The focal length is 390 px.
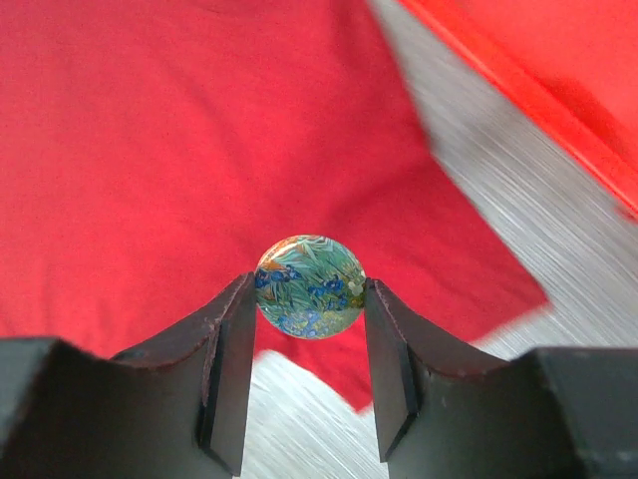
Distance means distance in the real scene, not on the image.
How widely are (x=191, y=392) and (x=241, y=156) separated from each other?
0.272 meters

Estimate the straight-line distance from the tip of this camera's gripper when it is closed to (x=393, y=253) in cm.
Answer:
16.8

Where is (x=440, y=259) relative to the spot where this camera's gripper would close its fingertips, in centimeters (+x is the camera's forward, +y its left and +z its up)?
(15.0, -9.4, 0.2)

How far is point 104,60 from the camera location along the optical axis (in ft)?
1.101

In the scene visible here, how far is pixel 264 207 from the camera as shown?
324 mm

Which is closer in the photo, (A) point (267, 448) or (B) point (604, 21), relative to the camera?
(B) point (604, 21)

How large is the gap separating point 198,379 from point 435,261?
25.1 centimetres

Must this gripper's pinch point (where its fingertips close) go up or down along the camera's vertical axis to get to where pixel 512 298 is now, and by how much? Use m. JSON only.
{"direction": "down", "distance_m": 0.027}

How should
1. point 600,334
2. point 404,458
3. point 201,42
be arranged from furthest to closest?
point 201,42, point 600,334, point 404,458

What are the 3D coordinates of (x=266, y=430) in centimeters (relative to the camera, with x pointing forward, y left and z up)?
(37.3, 5.2, -18.4)

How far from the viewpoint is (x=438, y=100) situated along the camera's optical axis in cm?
27.9

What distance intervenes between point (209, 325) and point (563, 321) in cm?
28.7

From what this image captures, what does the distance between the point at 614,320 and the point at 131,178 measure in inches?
16.00

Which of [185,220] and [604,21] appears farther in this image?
[185,220]

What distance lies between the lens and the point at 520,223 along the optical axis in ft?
0.923

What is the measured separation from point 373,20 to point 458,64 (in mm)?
68

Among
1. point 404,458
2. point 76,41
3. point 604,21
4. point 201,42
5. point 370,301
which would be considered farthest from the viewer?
point 76,41

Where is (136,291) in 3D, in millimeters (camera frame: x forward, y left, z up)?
(374, 177, -51)

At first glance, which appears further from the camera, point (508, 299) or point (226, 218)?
point (226, 218)

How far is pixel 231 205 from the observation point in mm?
332

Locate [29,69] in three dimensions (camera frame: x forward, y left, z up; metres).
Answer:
(0.355, 0.268, 0.156)

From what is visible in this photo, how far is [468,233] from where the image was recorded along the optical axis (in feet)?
0.954

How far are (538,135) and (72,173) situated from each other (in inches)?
15.67

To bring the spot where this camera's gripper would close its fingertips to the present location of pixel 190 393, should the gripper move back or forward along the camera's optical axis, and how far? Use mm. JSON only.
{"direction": "back", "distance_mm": 79}

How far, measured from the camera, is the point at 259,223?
0.328m

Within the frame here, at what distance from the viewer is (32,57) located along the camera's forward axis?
35.2 cm

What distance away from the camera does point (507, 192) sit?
0.917 feet
